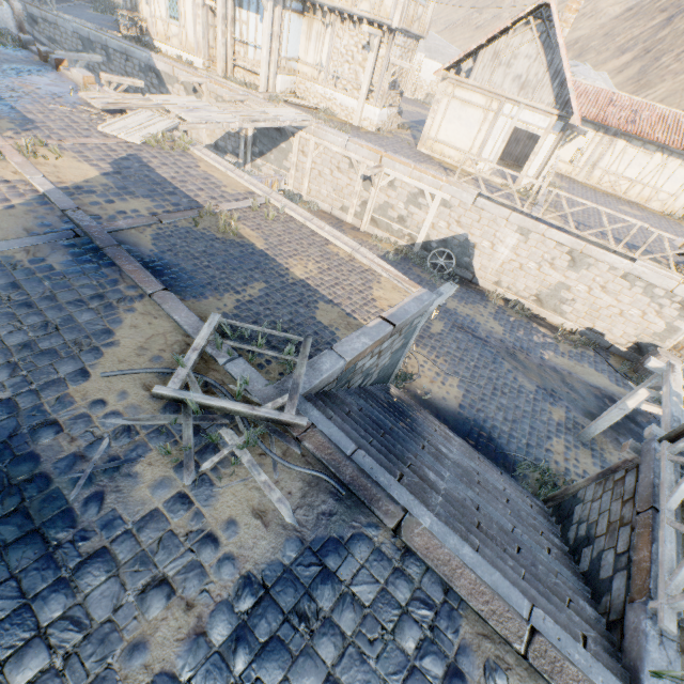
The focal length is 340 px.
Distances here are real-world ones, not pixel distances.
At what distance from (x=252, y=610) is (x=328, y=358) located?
10.2ft

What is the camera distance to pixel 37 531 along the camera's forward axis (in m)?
2.88

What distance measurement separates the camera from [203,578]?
2914mm

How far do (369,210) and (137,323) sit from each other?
1307cm

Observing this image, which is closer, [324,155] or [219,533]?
[219,533]

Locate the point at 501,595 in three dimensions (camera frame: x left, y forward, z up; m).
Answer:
(-1.56, 3.35, -2.49)

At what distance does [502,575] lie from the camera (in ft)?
12.0

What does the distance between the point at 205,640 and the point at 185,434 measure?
5.96 feet

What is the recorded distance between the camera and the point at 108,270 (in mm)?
5367

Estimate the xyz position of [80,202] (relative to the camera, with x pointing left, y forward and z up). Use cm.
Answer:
(501, 655, 267)

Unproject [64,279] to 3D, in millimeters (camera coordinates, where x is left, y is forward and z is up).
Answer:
(4067, 5016, 917)

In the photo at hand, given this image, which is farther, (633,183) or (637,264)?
(633,183)

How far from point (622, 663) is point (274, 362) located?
5000 millimetres

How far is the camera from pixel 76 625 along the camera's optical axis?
8.32 ft

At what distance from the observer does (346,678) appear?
2.68 meters

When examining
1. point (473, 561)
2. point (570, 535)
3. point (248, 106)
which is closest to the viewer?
point (473, 561)

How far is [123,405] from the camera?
385cm

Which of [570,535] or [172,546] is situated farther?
[570,535]

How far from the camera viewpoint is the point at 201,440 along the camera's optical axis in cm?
377

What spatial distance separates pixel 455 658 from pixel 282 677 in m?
1.47

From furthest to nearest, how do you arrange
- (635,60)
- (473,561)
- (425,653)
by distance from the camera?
(635,60), (473,561), (425,653)

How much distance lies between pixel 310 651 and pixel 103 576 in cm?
178

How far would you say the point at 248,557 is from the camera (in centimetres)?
310
